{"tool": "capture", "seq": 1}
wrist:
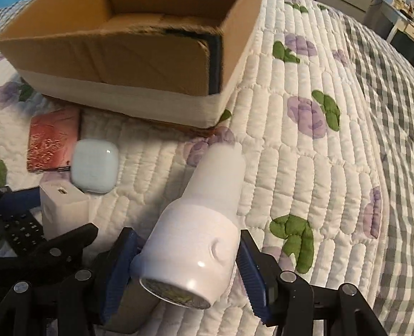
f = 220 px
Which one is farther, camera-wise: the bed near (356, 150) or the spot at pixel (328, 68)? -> the spot at pixel (328, 68)
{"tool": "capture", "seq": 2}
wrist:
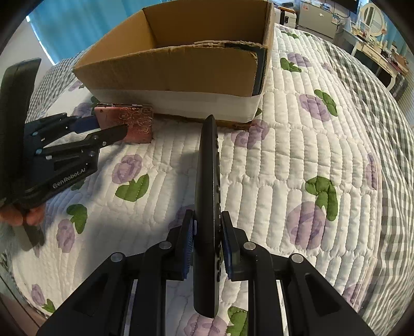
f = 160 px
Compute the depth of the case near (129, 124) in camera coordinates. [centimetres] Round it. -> about 16 centimeters
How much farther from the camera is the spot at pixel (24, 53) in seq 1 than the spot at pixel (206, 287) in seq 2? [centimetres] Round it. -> 3 centimeters
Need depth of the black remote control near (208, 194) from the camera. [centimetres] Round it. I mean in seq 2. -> about 11 centimeters
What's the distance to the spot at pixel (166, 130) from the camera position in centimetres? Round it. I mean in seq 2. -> about 19 centimeters
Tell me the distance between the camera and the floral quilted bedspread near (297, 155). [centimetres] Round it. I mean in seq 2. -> about 14 centimeters
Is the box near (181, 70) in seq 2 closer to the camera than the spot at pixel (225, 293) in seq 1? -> yes
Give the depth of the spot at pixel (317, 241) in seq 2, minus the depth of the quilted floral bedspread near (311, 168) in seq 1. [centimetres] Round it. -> -5 centimeters
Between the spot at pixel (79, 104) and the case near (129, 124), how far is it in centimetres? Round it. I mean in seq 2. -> about 16 centimeters
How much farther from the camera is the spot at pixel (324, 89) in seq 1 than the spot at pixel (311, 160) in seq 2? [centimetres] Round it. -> 7 centimeters
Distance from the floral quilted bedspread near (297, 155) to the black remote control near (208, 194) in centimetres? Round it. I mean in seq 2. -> about 10 centimeters
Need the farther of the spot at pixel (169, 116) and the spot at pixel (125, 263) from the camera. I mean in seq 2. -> the spot at pixel (169, 116)
